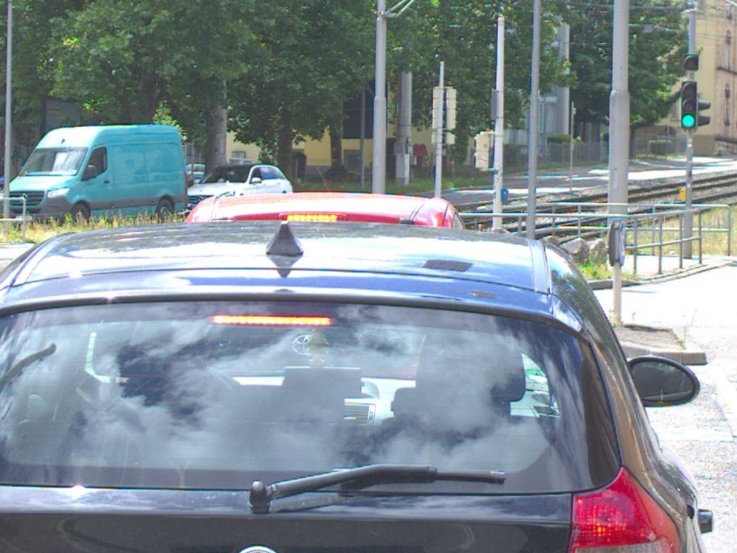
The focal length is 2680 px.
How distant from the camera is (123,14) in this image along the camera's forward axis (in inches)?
2796

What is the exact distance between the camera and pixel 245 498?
4251 mm

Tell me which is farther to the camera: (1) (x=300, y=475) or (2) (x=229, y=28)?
(2) (x=229, y=28)

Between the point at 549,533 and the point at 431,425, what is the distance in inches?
23.3

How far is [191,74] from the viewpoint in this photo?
243ft

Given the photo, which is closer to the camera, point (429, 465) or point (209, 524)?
point (209, 524)

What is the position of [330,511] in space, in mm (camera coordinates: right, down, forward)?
(-62, 381, 4382)

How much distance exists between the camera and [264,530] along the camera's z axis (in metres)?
4.26

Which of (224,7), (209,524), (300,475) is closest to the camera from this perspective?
(209,524)

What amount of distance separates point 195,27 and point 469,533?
67.3 m

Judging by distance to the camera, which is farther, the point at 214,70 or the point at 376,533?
the point at 214,70

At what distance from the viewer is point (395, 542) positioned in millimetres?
4247

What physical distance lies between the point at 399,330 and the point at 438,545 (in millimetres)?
469

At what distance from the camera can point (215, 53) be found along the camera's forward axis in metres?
72.1

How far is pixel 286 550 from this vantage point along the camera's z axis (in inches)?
170

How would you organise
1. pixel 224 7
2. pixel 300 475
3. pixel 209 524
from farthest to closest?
1. pixel 224 7
2. pixel 300 475
3. pixel 209 524

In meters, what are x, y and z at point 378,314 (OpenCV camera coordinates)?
(0.02, 0.07, 4.81)

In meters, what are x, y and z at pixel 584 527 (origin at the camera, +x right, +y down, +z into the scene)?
(0.35, 0.41, 4.41)

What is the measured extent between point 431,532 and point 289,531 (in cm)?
23

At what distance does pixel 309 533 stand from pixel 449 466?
2.46 ft

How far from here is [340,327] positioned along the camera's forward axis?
176 inches

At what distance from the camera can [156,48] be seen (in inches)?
2768

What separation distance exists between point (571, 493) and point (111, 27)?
2636 inches
